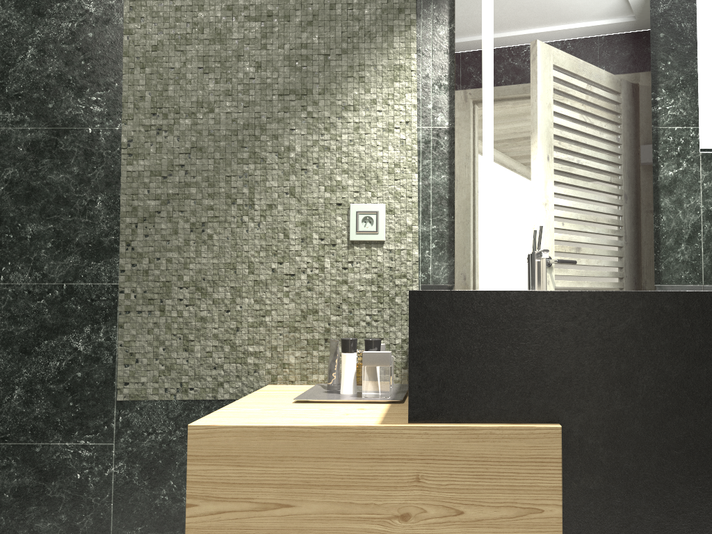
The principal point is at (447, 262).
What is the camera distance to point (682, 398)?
1.47 meters

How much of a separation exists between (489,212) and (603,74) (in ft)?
2.04

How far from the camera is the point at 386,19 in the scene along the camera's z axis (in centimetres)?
216

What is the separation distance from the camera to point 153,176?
213cm

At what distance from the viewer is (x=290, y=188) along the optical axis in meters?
2.13

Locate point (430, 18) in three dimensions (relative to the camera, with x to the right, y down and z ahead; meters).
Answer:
(-0.06, -0.87, 2.16)

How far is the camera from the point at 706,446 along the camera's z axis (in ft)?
4.81

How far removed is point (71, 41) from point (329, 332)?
139cm

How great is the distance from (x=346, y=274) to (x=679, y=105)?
1311 millimetres

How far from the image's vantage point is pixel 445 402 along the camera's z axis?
4.84ft

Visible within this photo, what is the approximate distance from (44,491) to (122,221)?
37.7 inches

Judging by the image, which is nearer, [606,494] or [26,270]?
[606,494]

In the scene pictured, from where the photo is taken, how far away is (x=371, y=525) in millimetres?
1437

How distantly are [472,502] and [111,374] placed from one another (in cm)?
140

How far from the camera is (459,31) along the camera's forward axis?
2110mm

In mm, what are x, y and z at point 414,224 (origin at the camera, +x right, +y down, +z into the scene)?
(-113, -133, 2116)

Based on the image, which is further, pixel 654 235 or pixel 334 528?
pixel 654 235

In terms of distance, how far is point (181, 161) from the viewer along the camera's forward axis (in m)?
2.13

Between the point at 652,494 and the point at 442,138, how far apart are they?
1.30m

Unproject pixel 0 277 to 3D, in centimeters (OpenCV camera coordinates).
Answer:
(-156, 5, 212)

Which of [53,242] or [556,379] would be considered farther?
[53,242]
